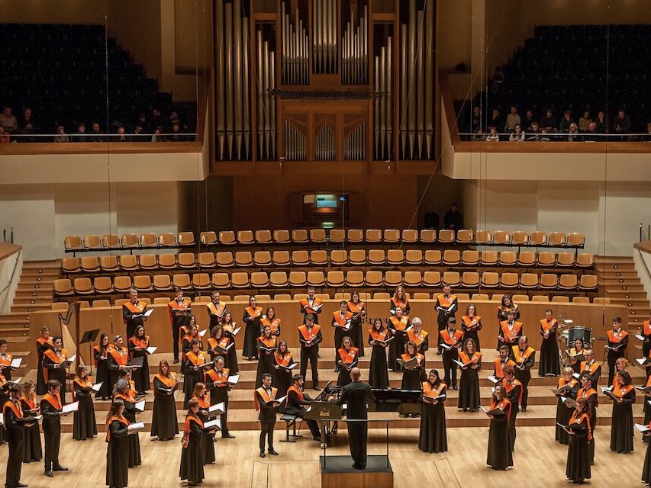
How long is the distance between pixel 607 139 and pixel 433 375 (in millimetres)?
7192

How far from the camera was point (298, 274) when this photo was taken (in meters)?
18.0

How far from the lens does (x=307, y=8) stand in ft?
64.3

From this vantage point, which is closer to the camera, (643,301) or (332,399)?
(332,399)

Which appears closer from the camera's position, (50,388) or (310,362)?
(50,388)

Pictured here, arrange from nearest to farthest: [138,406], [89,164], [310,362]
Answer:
1. [138,406]
2. [310,362]
3. [89,164]

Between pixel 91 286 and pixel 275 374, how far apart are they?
4.42 m

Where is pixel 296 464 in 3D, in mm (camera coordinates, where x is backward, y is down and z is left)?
(-13317, 2647, 347)

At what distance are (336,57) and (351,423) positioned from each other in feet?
28.6

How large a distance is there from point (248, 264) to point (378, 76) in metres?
4.18

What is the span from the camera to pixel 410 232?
1925 centimetres

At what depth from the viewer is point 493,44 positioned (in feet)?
71.1

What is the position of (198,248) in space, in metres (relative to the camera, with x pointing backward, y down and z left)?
(-19.87, 0.09, 2.27)

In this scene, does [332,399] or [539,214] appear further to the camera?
[539,214]

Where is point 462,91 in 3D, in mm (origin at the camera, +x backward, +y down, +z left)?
(-20896, -2872, -2591)

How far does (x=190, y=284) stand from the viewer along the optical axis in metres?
17.9

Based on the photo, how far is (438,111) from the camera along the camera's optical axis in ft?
65.6

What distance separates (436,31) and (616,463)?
929cm

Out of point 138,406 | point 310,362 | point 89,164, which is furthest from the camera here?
point 89,164

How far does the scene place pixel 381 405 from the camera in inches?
505

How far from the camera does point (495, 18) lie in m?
21.6

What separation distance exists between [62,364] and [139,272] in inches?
161

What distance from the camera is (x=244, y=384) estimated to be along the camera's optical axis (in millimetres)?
15657
